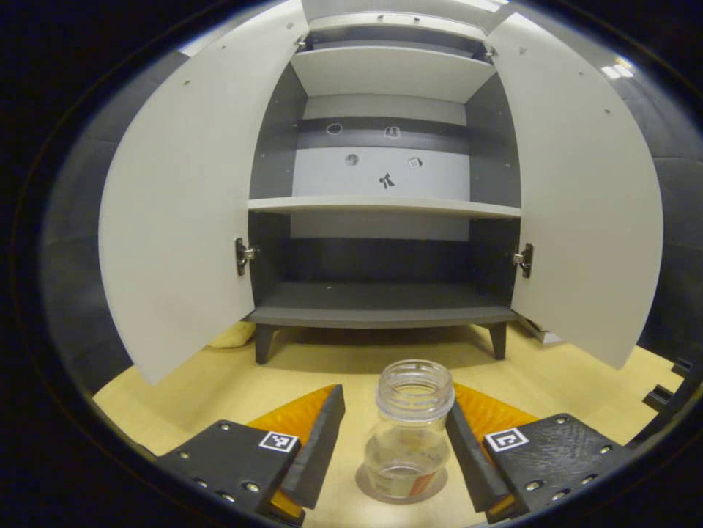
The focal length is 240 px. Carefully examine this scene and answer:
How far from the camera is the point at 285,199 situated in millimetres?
348

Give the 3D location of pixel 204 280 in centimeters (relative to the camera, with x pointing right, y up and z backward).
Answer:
(-19.4, -2.3, -26.3)

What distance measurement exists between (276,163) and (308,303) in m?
0.369

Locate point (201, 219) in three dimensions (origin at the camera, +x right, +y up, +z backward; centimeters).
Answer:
(-19.3, 6.3, -24.9)

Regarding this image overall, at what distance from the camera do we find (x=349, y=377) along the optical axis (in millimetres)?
391

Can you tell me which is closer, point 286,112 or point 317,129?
point 286,112

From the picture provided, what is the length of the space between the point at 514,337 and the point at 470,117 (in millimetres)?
728

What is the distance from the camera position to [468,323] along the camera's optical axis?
0.361 m

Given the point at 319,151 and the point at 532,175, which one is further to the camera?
the point at 319,151

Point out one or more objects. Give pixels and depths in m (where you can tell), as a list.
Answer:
- cabinet (380, 301): 0.459 m
- round coaster (366, 485)

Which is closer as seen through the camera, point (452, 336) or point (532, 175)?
point (532, 175)

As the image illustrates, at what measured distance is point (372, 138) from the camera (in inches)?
22.90

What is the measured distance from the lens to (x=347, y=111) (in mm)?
566

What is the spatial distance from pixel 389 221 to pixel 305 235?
22.5cm

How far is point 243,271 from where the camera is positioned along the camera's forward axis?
0.357 metres

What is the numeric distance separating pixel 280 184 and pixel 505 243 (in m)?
0.536

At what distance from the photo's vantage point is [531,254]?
0.302 metres

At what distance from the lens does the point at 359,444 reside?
0.228 m
